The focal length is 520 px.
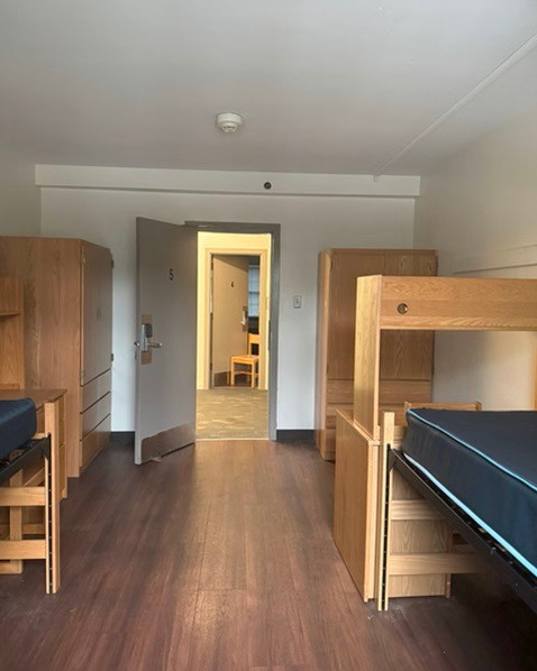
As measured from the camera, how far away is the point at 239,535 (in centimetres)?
289

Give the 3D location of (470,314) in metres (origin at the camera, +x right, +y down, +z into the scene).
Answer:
(0.85, -0.09, 2.19)

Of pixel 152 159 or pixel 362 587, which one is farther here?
pixel 152 159

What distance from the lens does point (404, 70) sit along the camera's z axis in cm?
247

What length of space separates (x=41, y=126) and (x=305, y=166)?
78.1 inches

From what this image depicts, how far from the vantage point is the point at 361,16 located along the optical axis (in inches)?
78.5

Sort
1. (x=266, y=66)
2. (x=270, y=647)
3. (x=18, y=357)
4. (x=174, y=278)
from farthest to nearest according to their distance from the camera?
(x=174, y=278) > (x=18, y=357) > (x=266, y=66) > (x=270, y=647)

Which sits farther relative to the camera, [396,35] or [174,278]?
[174,278]

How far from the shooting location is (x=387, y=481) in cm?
218

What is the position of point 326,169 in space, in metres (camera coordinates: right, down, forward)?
(0.48, -1.39, 4.36)

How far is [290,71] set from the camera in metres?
2.49

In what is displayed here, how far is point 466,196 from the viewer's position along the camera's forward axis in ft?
12.0

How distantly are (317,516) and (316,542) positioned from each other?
0.34 m

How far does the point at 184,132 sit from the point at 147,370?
176 centimetres

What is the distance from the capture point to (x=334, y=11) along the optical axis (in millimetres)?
1968

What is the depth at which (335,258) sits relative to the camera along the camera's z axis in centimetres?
418

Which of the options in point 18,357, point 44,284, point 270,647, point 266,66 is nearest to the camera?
point 270,647

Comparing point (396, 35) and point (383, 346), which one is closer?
point (396, 35)

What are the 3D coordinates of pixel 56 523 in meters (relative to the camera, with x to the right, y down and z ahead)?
(-0.94, 0.84, 2.31)

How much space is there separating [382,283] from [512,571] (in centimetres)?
120

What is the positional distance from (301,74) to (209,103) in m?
0.63

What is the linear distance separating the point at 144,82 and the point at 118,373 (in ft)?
8.86

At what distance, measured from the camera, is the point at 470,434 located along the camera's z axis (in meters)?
1.66
